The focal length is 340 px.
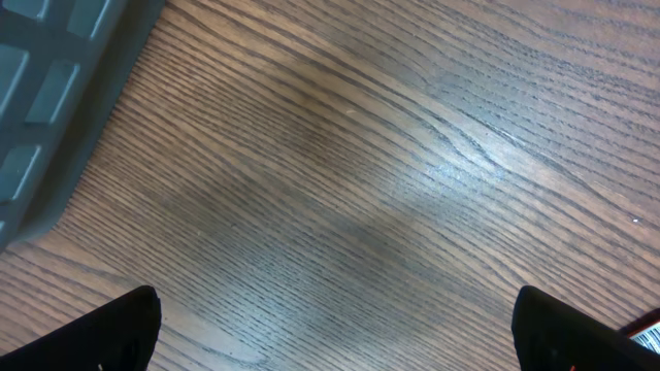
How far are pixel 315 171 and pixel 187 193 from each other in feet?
0.230

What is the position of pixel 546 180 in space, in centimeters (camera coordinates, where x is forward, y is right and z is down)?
(16.0, 10.3, -0.3)

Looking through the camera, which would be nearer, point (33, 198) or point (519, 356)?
point (519, 356)

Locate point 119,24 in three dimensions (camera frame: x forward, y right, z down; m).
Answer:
(0.137, -0.088, -0.067)

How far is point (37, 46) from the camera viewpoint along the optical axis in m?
0.106

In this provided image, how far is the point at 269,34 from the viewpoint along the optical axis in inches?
6.51

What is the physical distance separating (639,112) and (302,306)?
18.8 cm

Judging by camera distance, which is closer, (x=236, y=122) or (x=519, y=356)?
(x=519, y=356)

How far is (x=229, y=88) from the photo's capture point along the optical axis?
6.70 inches

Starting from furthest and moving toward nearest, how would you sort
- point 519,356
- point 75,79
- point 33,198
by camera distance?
point 33,198
point 75,79
point 519,356

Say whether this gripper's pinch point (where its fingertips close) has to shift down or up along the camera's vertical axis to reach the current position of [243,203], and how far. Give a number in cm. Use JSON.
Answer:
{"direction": "up", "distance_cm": 2.5}

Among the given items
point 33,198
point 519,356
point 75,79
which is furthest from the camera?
point 33,198

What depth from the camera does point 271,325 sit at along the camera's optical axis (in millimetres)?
182

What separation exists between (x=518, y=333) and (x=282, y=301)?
12.3 cm

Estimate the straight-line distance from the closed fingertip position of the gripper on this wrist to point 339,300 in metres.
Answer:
0.086

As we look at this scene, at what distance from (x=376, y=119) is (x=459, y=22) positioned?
59 mm

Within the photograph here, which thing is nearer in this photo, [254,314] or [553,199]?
[553,199]

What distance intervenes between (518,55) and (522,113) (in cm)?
2.7

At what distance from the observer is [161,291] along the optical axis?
187mm

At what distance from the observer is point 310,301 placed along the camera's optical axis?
17.9 centimetres

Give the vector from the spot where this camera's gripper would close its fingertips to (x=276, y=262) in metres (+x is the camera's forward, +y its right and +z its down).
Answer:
(0.083, -0.028, 0.007)

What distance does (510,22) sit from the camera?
15.4 cm

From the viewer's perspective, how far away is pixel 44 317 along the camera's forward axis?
197 millimetres

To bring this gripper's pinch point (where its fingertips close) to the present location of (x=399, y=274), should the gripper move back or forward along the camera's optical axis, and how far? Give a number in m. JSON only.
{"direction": "forward", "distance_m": 0.077}

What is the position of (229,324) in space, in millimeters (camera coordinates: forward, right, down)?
(185, -57, 76)

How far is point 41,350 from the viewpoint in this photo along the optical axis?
0.061m
